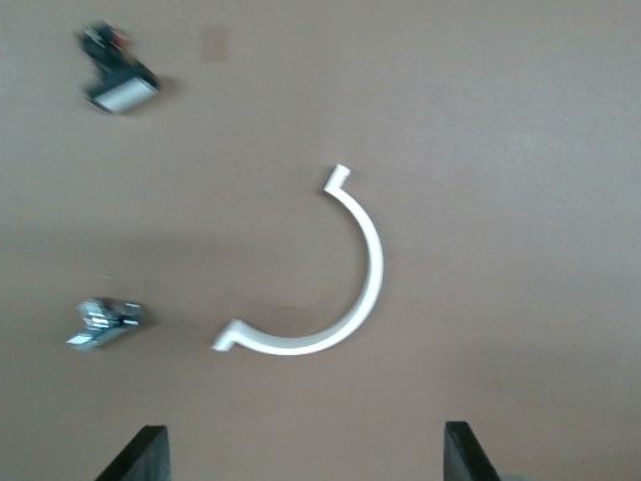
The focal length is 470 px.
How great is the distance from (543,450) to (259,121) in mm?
419

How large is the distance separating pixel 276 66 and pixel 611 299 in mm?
377

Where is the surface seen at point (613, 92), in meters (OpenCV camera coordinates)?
(0.261, -0.132, 0.410)

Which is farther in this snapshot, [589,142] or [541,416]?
[541,416]

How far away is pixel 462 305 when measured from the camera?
433mm

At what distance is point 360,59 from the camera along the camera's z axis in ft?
1.32

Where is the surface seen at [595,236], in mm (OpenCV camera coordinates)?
(257, -4, 427)

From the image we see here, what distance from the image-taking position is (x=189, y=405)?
0.44 metres

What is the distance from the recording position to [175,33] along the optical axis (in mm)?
398

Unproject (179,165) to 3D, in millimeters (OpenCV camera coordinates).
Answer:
(-121, -65, 412)

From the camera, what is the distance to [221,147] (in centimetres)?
41.1

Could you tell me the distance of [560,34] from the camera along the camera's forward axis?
404 millimetres

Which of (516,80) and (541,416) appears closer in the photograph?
(516,80)

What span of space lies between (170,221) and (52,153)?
0.369 ft

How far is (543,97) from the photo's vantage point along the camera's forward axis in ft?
1.34

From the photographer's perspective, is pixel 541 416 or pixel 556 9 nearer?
pixel 556 9

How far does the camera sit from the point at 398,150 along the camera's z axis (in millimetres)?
414

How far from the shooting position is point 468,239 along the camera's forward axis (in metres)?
0.42

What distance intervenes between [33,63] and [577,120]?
0.47 metres

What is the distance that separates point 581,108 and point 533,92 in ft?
0.15

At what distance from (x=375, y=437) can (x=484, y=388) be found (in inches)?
4.59
